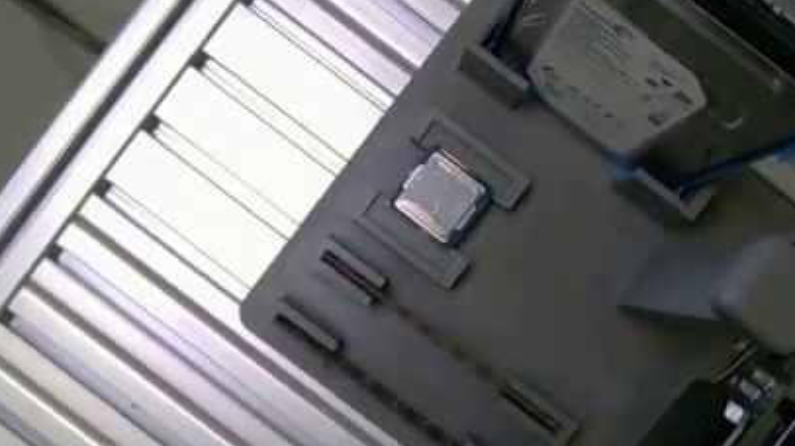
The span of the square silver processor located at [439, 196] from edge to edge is 3.5 cm.
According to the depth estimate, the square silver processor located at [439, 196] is 36.0 cm from the camera.
